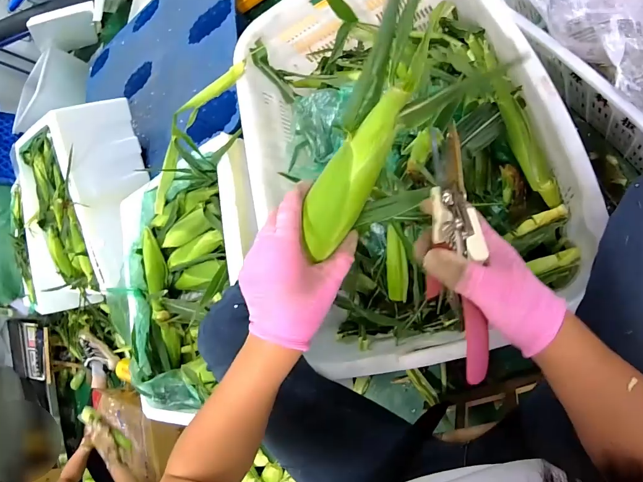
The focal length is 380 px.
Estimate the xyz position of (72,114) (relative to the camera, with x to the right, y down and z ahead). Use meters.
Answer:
(-0.729, -0.355, 0.895)

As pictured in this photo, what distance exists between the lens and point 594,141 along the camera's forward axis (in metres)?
0.619

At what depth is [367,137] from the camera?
302mm

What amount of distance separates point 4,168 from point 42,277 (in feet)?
3.512

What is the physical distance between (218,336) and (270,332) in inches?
8.30

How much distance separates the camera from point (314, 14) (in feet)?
2.254

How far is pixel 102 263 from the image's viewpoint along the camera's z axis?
1.041m

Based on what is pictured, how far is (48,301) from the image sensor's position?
1.261 metres

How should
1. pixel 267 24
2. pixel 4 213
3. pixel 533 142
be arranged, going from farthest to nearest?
pixel 4 213
pixel 267 24
pixel 533 142

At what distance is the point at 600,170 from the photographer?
61.4 cm

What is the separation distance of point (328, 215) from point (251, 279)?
9.4 centimetres

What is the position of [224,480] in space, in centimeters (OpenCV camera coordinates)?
(-9.4, 26.3, 34.2)

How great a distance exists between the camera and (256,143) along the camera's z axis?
2.108ft

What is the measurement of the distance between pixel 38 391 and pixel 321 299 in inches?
91.21

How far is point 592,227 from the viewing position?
352mm

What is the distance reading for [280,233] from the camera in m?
0.336

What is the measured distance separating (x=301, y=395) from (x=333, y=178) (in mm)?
291

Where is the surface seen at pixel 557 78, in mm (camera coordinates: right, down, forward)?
(453, -279, 561)

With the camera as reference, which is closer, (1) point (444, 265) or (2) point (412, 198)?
(1) point (444, 265)

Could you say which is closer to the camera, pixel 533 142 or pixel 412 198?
pixel 412 198

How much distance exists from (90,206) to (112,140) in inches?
9.09

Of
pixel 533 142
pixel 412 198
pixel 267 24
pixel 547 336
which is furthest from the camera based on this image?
pixel 267 24
